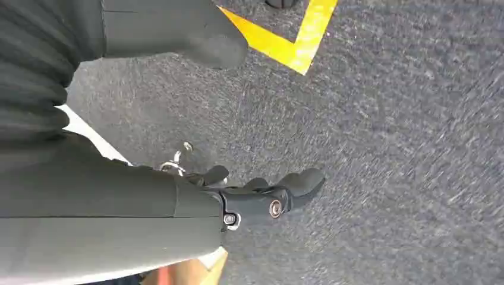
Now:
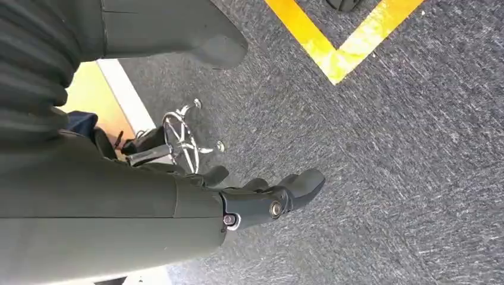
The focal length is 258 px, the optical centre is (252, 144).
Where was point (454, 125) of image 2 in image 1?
[425, 64]
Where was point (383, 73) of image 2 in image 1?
[342, 46]
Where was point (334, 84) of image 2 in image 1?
[303, 74]
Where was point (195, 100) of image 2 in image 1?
[185, 143]
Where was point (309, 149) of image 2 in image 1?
[306, 144]
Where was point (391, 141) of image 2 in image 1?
[376, 102]
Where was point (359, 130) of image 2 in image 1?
[344, 106]
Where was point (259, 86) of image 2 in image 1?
[238, 106]
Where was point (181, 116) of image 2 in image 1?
[176, 163]
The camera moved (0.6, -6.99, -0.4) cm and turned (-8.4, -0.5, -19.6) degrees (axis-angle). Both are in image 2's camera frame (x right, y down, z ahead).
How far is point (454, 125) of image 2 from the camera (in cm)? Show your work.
In image 1: (425, 64)
Lens distortion: small
Without the rotation = (425, 64) rotated by (8.4, 0.5, 19.6) degrees = (460, 88)
Parallax in y = 88 - 125 = -37 px
Pixels from centre = 88 - 144 = -56 px
Depth = (focal length * move down - pixels from centre * move ahead) / parallax = (258 * (-6.99) - (-56) * (-0.4)) / (-37) = (-1803.42 - 22.4) / (-37) = -1825.82 / (-37) = 49.3 cm
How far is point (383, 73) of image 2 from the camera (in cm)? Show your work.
In image 1: (342, 46)
Lens distortion: small
Without the rotation = (342, 46) rotated by (8.4, 0.5, 19.6) degrees = (386, 40)
Parallax in y = 40 - 73 = -33 px
Pixels from centre = 40 - 144 = -104 px
Depth = (focal length * move down - pixels from centre * move ahead) / parallax = (258 * (-6.99) - (-104) * (-0.4)) / (-33) = (-1803.42 - 41.6) / (-33) = -1845.02 / (-33) = 55.9 cm
